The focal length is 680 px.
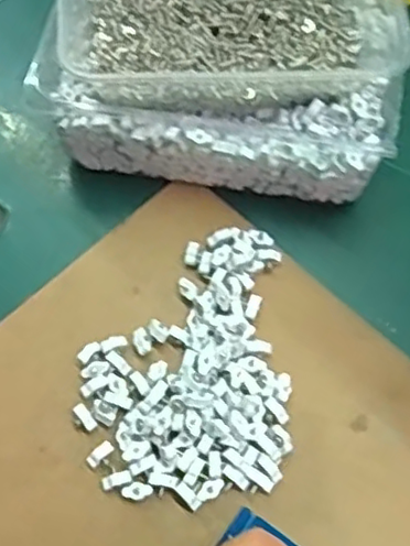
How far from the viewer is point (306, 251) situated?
0.365 meters

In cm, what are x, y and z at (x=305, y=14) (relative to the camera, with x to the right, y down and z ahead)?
(5.3, -13.5, 37.6)

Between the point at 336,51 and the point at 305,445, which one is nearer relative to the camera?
the point at 305,445

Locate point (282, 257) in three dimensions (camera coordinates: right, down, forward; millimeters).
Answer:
(40, -8, 359)

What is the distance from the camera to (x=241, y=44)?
370 mm

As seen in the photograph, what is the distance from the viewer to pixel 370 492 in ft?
1.012

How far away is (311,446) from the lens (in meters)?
0.316

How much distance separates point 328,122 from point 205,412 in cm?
15.7

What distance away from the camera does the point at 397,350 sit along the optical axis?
13.69 inches

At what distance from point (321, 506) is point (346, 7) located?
0.256 meters

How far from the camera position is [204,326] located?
335 millimetres

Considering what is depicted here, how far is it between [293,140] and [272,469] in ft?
0.531

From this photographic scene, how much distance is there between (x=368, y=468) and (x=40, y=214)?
0.708 feet

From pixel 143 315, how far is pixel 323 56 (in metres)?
0.160

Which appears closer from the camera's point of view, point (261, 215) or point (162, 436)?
point (162, 436)

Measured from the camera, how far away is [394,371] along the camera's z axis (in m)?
0.341

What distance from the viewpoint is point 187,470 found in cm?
30.5

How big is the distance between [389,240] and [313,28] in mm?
118

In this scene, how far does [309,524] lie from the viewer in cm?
30.0

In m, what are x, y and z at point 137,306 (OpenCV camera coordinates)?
(-0.035, 0.017, 0.347)
